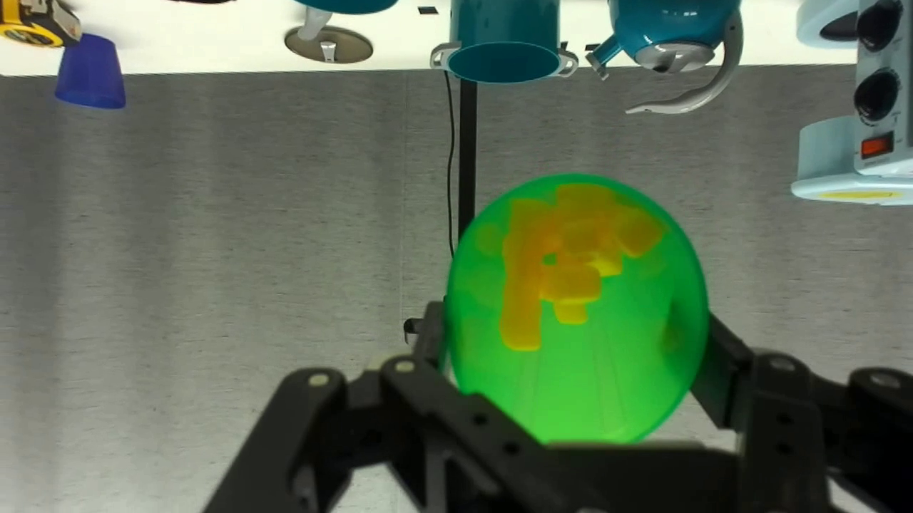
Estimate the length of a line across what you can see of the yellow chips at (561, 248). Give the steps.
Physical size: about 4.8 cm
Opposite edges: (501, 314), (612, 193)
Size in pixels = sqrt((612 - 501)^2 + (314 - 193)^2) = 164 px
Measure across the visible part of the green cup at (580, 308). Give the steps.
Physical size: about 7.3 cm
Opposite edges: (446, 308), (708, 308)
Size in pixels = 708 - 446 = 262 px
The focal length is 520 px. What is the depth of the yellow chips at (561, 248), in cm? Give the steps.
Distance from the camera = focal length * physical size / size in pixels = 520 * 4.8 / 164 = 15.2 cm
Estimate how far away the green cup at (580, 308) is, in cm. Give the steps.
Distance from the camera = focal length * physical size / size in pixels = 520 * 7.3 / 262 = 14.5 cm
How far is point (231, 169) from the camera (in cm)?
108.3
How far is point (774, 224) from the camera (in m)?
1.04
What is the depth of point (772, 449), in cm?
8.5
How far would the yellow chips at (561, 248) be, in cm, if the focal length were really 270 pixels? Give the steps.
Distance from the camera = focal length * physical size / size in pixels = 270 * 4.8 / 164 = 7.9 cm
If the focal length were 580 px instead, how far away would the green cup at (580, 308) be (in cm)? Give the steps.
Distance from the camera = focal length * physical size / size in pixels = 580 * 7.3 / 262 = 16.2 cm
